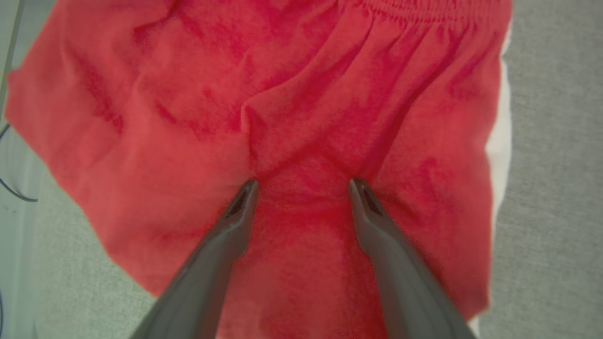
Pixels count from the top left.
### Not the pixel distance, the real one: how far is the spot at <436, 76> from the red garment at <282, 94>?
6.8cm.

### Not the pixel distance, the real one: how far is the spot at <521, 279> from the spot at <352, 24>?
13.6cm.

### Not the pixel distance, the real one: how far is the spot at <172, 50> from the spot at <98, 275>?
12.7cm.

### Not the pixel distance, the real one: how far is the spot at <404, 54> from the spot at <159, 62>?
12.3cm.

